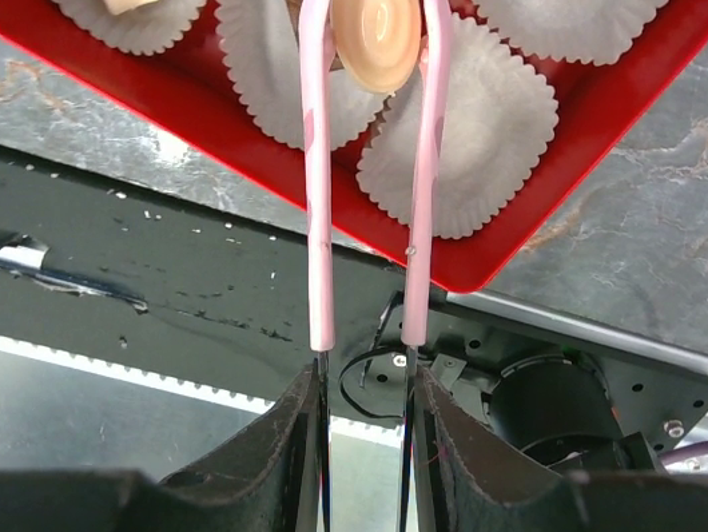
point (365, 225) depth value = 21 cm
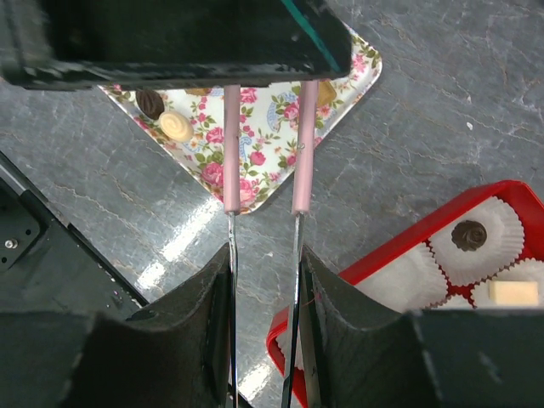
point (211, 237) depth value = 34 cm
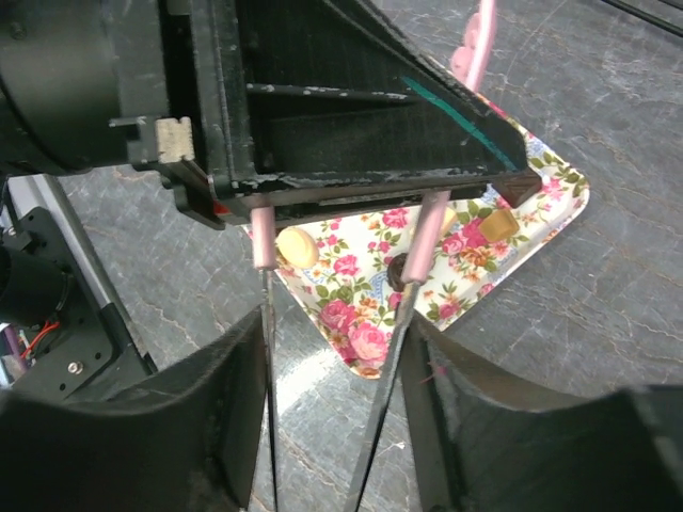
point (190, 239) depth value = 38 cm
